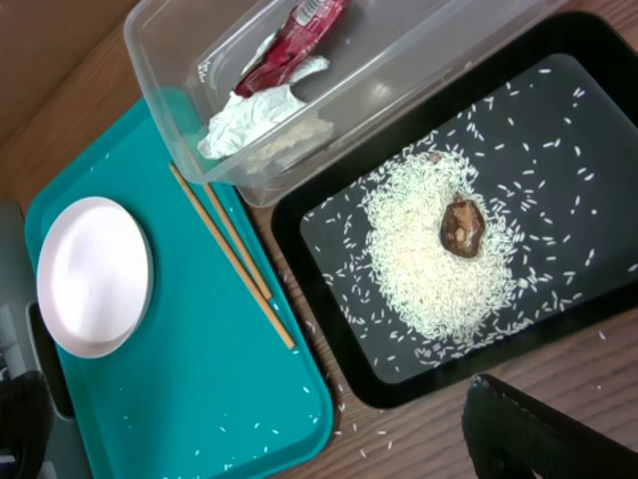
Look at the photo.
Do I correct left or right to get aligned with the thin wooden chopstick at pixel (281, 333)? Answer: Right
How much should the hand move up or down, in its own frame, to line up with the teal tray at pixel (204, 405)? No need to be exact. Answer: 26 centimetres down
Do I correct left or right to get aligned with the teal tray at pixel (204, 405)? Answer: Left
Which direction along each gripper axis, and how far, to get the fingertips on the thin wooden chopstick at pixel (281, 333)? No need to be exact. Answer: 2 centimetres to the right, 17 centimetres down and 25 centimetres forward
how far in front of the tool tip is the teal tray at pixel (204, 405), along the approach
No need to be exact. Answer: 25 centimetres
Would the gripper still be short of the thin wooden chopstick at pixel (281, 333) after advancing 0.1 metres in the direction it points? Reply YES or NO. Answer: YES
